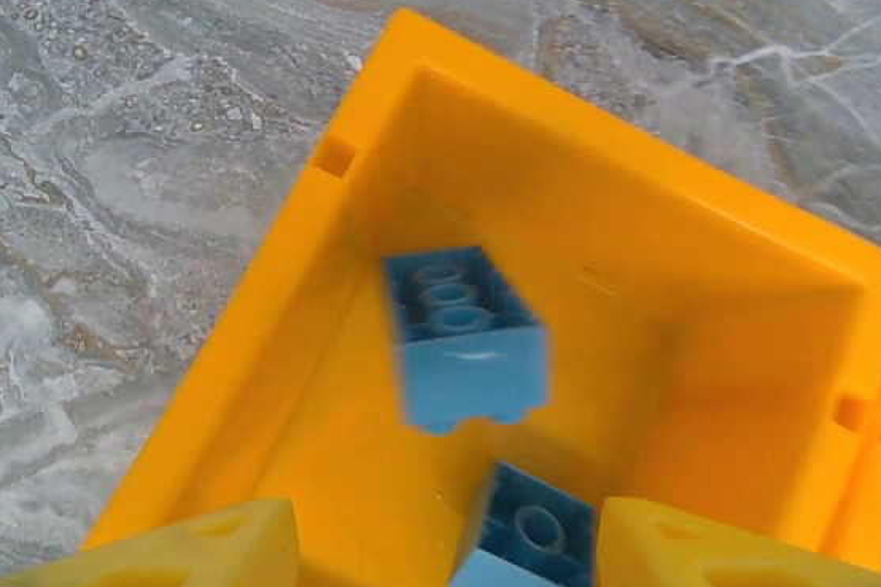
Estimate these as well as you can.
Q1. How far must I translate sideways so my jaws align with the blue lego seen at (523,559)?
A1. 0.7 inches right.

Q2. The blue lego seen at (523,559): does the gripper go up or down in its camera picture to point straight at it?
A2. Down.

